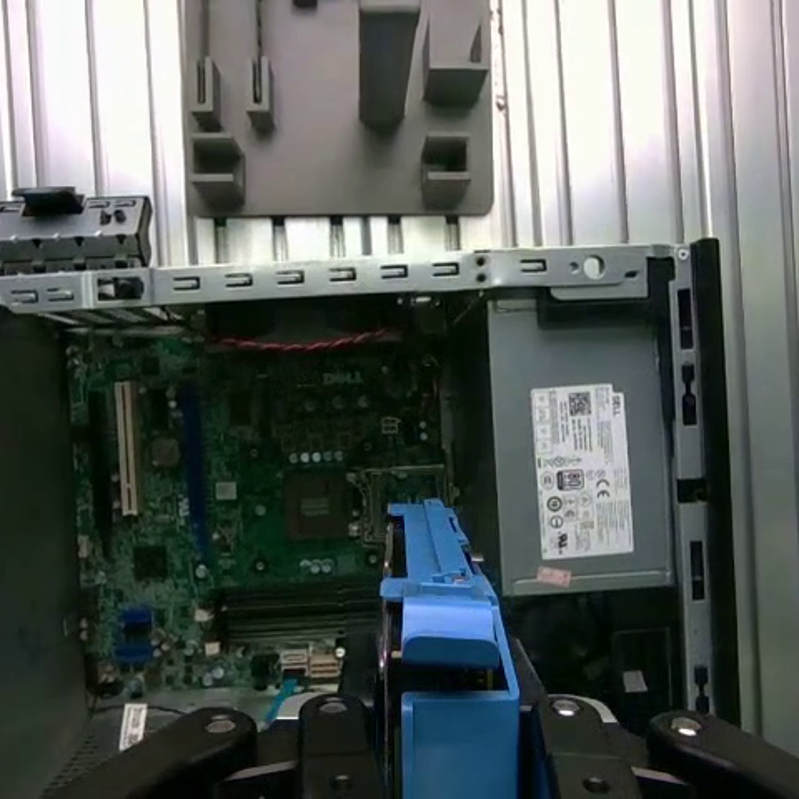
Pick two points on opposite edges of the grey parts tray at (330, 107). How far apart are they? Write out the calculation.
Physical size ≈ 20.4 cm
Edges: (185, 108), (490, 108)
Apparent size = 490 − 185 = 305 px
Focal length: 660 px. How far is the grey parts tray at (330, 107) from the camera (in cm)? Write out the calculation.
Distance from the camera = focal length × physical size ÷ apparent size = 660 × 20.4 ÷ 305 = 44.1 cm
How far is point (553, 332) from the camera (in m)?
0.298
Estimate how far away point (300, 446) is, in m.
0.433
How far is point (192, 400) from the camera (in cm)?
43.0
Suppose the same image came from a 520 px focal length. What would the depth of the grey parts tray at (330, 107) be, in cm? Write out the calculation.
Distance from the camera = focal length × physical size ÷ apparent size = 520 × 20.4 ÷ 305 = 34.8 cm
